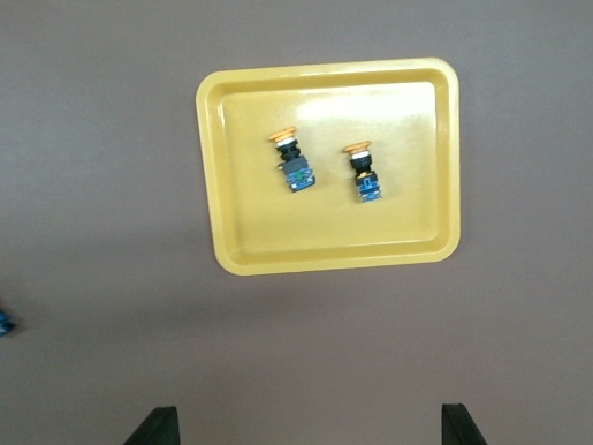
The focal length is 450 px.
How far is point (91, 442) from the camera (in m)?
0.691
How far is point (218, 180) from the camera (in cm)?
58.8
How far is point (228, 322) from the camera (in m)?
0.652
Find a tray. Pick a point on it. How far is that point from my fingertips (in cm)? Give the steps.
Where the fingertips would meet: pixel (310, 413), depth: about 16.4 cm
Tray: pixel (400, 105), depth: about 59.2 cm
Forward = object depth - fingertip depth = 59.2 - 16.4 = 42.8 cm
Right of the fingertips: about 9.1 cm
Down from the fingertips: about -25.3 cm
Total distance = sqrt(forward^2 + right^2 + down^2) = sqrt(42.8^2 + 9.1^2 + (-25.3)^2) = 50.5 cm
